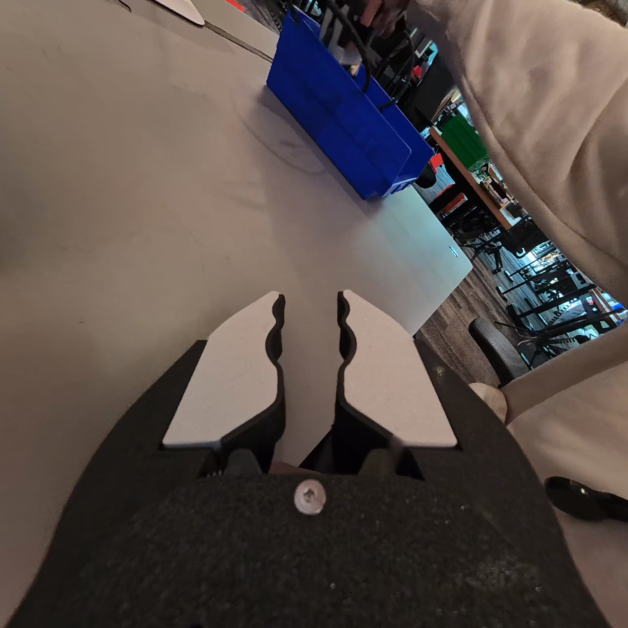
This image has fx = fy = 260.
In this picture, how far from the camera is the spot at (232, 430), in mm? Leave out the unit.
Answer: 64
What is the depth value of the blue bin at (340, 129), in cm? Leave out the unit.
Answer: 42.1
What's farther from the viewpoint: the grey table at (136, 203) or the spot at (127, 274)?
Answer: grey table at (136, 203)
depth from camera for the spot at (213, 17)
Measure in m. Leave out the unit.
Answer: 0.462
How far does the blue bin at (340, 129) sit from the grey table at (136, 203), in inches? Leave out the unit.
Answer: 14.0
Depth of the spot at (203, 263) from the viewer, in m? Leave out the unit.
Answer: 0.202
